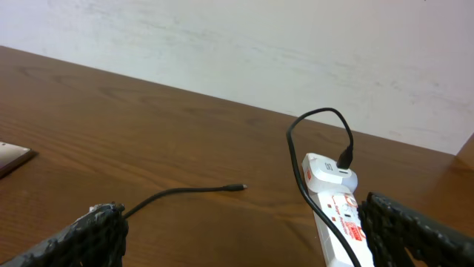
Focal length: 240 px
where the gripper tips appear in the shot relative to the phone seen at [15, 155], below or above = below
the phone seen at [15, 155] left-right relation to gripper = left
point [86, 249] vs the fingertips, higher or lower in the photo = lower
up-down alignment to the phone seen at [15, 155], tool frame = 8.3 centimeters down
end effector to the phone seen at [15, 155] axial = 19.4 centimeters
